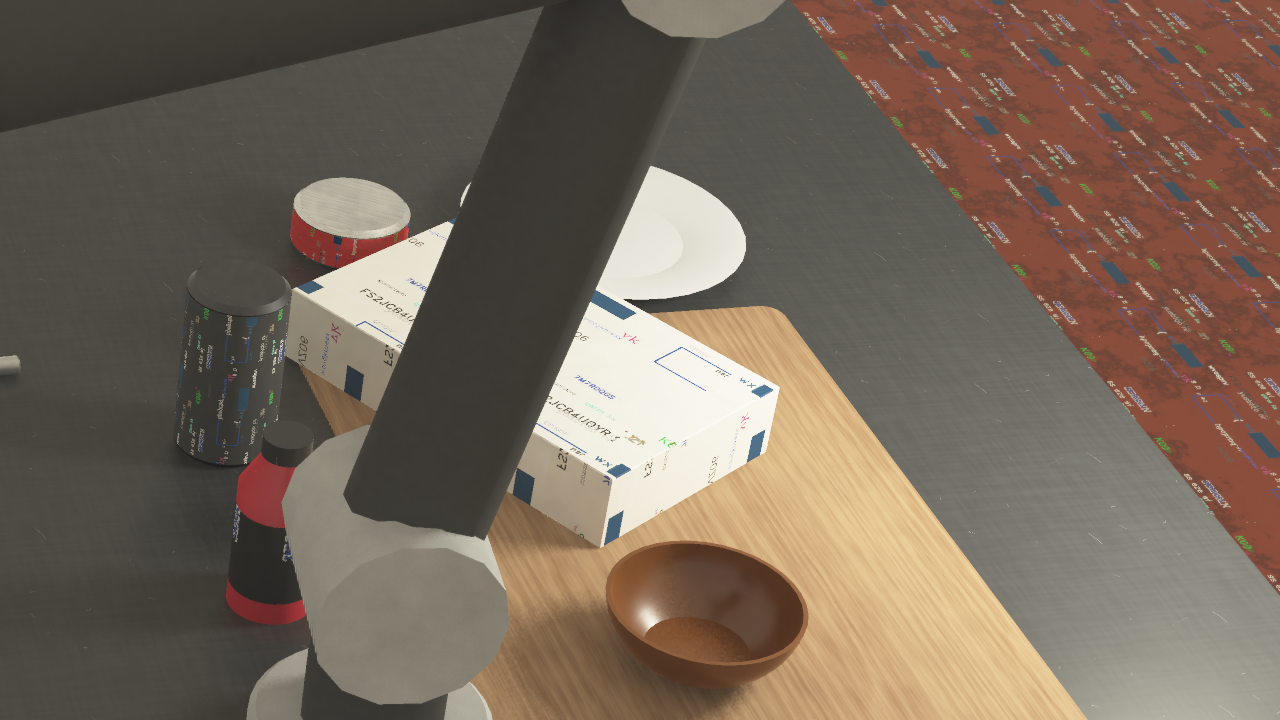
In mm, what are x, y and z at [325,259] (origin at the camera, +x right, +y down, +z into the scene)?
(-226, -72, 2185)

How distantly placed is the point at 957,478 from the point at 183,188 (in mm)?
618

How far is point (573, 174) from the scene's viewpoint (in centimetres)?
150.9

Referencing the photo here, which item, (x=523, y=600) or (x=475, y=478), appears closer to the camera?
(x=475, y=478)

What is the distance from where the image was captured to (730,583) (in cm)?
189.8

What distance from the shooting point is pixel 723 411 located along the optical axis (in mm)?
2008

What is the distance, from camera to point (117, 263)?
215.3cm

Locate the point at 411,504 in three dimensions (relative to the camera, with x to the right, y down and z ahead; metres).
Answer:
(-0.120, 0.076, 1.601)

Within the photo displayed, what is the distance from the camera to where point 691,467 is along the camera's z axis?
2.00 metres

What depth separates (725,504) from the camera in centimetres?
201.3

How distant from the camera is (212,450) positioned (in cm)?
194.9

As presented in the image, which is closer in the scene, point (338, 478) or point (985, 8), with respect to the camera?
point (338, 478)

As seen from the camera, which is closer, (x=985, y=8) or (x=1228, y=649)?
(x=1228, y=649)

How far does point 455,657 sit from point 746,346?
60.4cm

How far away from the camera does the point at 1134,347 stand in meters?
3.79

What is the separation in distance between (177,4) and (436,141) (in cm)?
101.6

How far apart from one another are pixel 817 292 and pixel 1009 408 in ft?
0.61

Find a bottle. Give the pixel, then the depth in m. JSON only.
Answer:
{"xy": [263, 530], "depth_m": 1.794}
